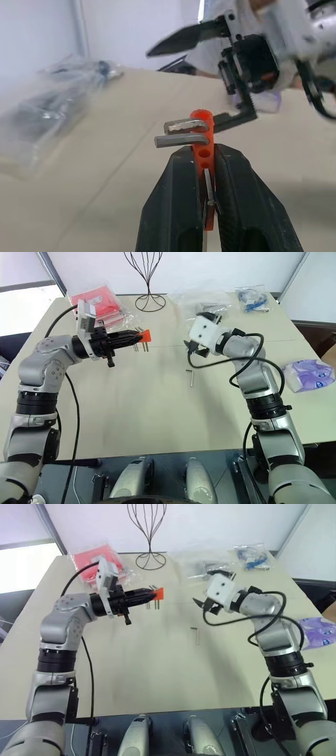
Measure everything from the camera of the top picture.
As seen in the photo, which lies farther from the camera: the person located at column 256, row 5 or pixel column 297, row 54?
the person located at column 256, row 5
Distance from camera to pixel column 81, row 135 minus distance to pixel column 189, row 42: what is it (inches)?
9.1 inches
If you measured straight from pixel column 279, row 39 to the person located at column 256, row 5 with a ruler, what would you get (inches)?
30.2 inches
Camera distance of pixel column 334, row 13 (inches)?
8.7 inches
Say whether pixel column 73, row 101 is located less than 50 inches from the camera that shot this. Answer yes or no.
yes
